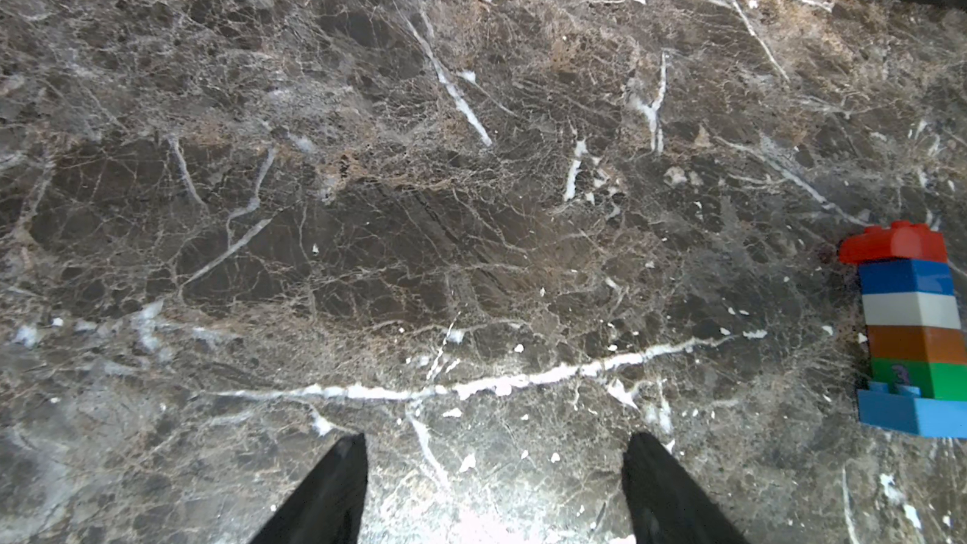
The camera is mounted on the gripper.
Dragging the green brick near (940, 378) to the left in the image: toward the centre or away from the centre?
Toward the centre.
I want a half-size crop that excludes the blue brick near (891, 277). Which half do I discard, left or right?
Right.
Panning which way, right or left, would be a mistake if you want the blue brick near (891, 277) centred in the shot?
Left.
